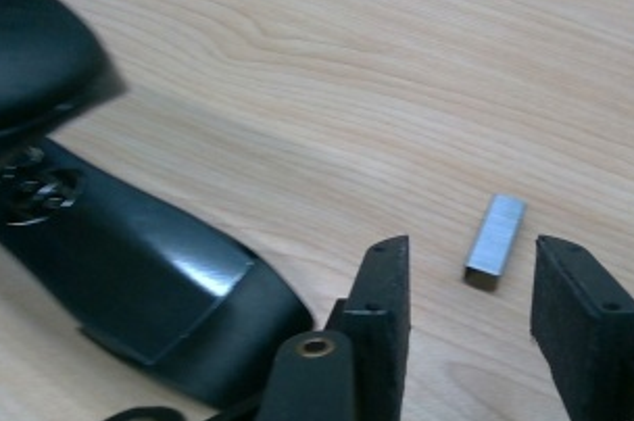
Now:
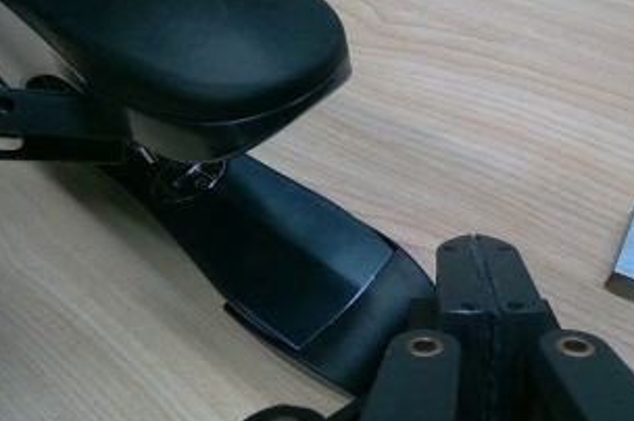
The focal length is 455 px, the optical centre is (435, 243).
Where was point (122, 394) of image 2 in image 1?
out of view
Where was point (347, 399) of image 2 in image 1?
[213, 411]
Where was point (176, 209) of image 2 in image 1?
[24, 232]
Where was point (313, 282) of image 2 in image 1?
[169, 296]
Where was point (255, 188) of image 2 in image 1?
[113, 206]
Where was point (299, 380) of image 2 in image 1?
[158, 396]
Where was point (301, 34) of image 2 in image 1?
[49, 54]
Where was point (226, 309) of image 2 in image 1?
[80, 331]
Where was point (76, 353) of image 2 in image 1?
out of view
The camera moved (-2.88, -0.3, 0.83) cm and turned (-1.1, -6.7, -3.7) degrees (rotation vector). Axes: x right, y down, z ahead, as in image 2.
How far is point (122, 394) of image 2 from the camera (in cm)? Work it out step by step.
Same point in image 1: out of view, so can't triangulate
Depth by eye: about 13.8 cm
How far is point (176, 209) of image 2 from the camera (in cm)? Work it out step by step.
Same point in image 1: (24, 232)
Lens distortion: small
Without the rotation = (24, 232) rotated by (1.1, 6.7, 3.7) degrees = (113, 202)
Shift in x = 113 - 176 = -63 px
Pixels from centre = 113 - 435 = -322 px
Depth = (focal length * move right - pixels from centre * move ahead) / shift = (455 * (-2.88) - (-322) * 0.83) / (-63) = (-1310.4 - (-267.26)) / (-63) = -1043.14 / (-63) = 16.6 cm
